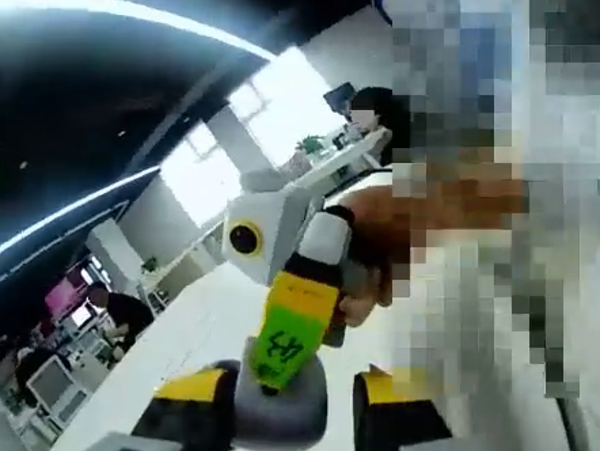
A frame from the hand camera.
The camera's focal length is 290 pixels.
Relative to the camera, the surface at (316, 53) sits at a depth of 4.03 meters.
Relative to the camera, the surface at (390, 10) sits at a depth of 2.93 meters.
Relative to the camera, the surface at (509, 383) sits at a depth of 0.13 meters.
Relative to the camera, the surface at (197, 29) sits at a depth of 2.10 meters.
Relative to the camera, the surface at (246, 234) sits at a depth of 0.21 meters.
